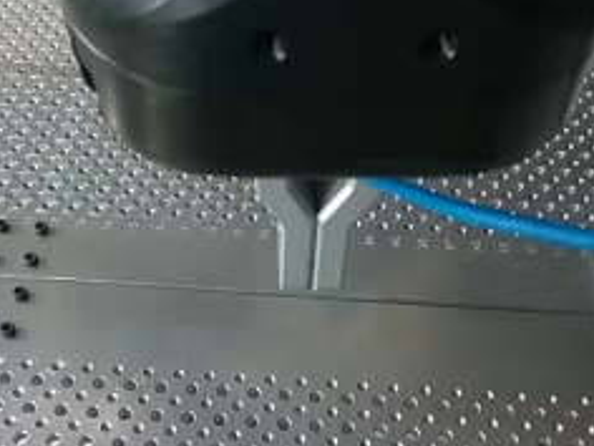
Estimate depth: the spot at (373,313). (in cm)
53.6
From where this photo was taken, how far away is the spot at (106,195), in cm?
59.3
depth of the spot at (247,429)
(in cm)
47.1
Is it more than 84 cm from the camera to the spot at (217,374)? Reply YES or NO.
NO.
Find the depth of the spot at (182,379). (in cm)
49.1
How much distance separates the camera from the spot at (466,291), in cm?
55.5
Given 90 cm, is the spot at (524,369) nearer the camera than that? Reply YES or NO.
YES.
